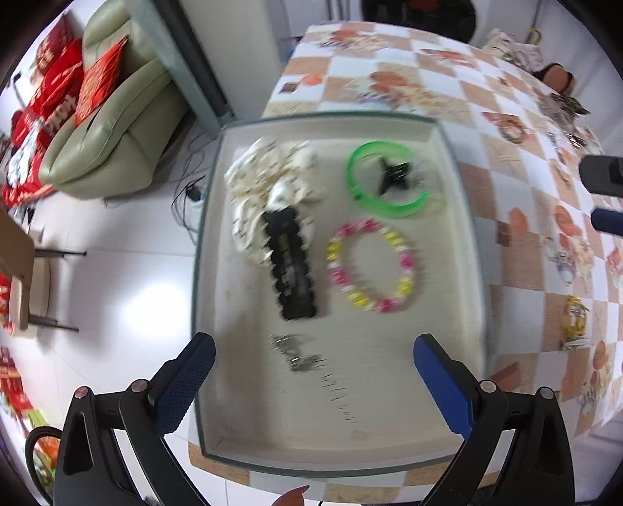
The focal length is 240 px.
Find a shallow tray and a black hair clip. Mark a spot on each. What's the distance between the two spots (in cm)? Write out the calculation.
Shallow tray: pixel (264, 417), depth ≈ 16.0 cm
Black hair clip: pixel (291, 269), depth ≈ 17.4 cm
Difference in the image plane ≈ 11.9 cm
Depth difference = 17.4 - 16.0 = 1.4 cm
Straight-line distance = sqrt(difference in the image plane^2 + depth difference^2) = sqrt(11.9^2 + 1.4^2) = 12.0 cm
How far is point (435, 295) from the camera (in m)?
0.173
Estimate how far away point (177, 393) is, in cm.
7.1
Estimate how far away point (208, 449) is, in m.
0.132
